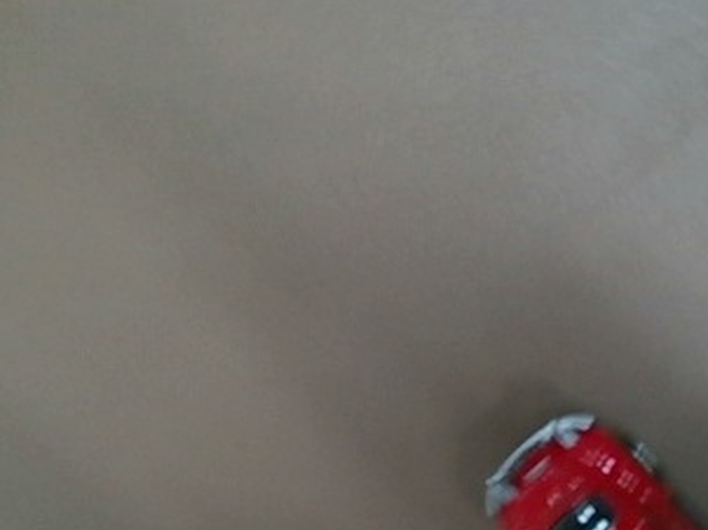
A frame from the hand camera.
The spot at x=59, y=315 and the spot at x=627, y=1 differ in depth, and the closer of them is the spot at x=627, y=1.
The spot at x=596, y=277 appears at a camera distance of 251mm.
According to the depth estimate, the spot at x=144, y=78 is 287mm from the camera.
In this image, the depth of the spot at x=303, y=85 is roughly 273mm.
